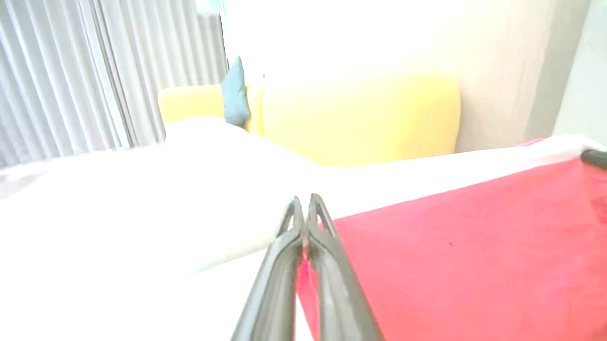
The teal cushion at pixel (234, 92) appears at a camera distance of 1711 mm.
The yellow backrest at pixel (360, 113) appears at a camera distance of 725 mm.
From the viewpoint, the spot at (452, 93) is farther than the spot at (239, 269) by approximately 291 mm.
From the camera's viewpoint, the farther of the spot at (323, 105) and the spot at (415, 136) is the spot at (323, 105).
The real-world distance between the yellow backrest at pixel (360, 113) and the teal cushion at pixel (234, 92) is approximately 1282 mm.
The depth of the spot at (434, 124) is 663 mm.
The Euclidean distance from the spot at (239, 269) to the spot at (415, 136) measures 567 mm.
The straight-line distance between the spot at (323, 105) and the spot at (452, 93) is 429 mm.
